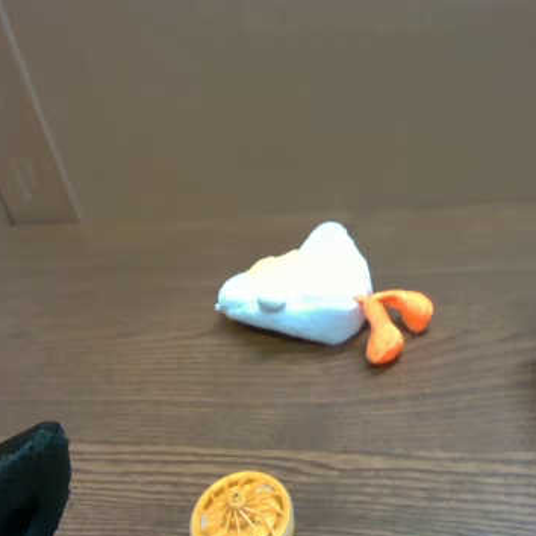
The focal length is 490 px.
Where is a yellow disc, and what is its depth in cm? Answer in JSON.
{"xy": [244, 507], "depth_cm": 24.5}
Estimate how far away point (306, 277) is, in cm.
36.1
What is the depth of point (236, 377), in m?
0.37
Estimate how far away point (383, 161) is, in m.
0.58
